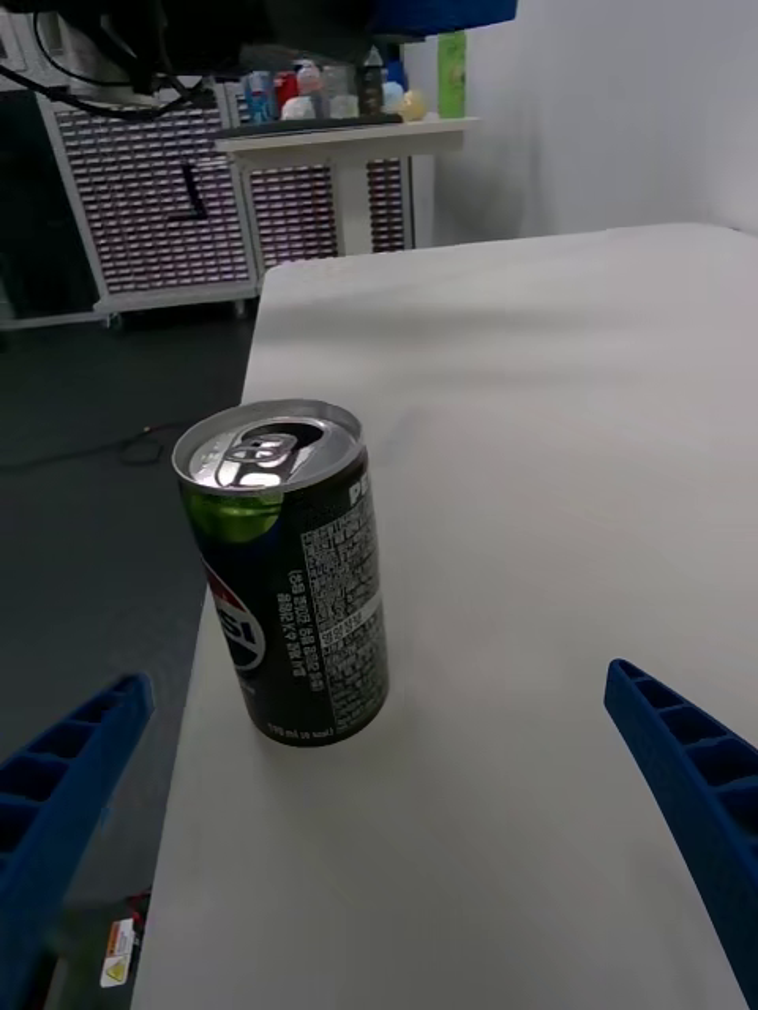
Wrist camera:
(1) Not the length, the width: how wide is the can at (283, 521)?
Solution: Approximately 4.8 cm.
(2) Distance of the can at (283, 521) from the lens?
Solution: Approximately 15.2 cm.
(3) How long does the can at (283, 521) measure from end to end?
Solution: Approximately 11.0 cm.
